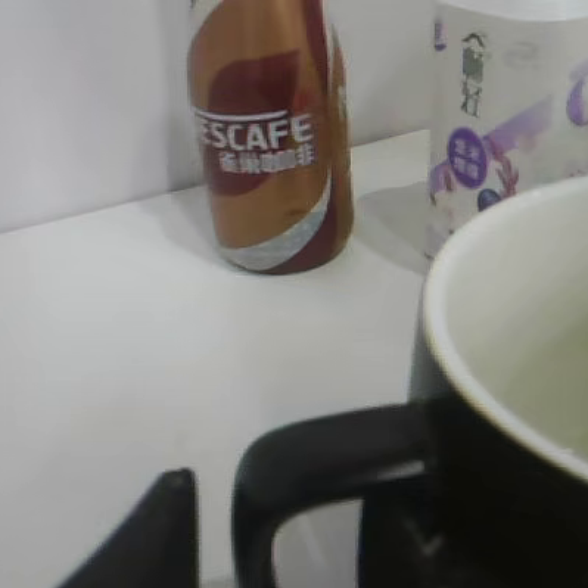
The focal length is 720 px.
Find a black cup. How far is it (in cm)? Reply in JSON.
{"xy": [529, 578], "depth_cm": 8.5}
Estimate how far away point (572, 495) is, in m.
0.074
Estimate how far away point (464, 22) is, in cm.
21.2
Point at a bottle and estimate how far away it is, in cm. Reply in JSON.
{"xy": [264, 59], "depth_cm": 23.3}
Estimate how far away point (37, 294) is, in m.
0.286
